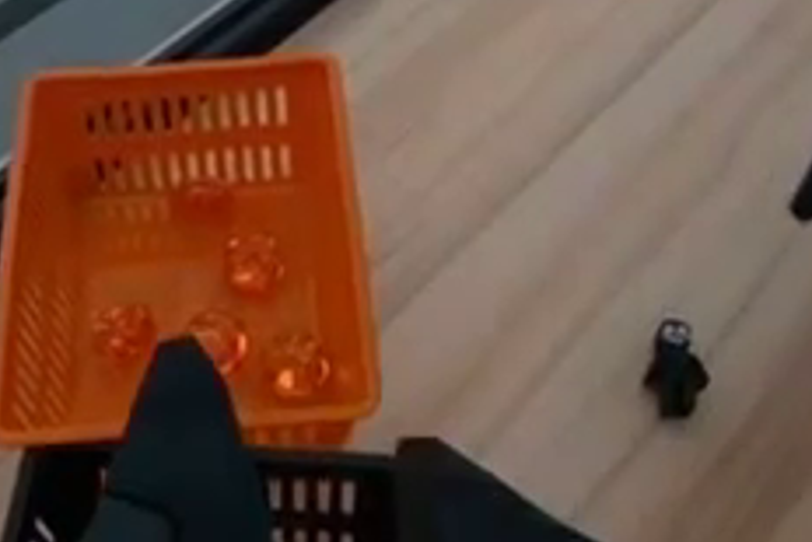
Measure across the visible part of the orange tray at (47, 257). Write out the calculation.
Real span ≈ 11.6 cm
Edges: (3, 251), (366, 247)
Apparent span = √((366 - 3)² + (251 - 247)²) = 363 px
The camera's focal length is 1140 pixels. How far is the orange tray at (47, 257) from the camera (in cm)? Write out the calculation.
Distance from the camera = focal length · real span / apparent span = 1140 · 11.6 / 363 = 36.4 cm
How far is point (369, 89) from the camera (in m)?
0.49
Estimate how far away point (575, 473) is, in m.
0.37
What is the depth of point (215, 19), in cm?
48.4
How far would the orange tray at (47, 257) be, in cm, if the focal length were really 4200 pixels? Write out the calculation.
Distance from the camera = focal length · real span / apparent span = 4200 · 11.6 / 363 = 134.2 cm
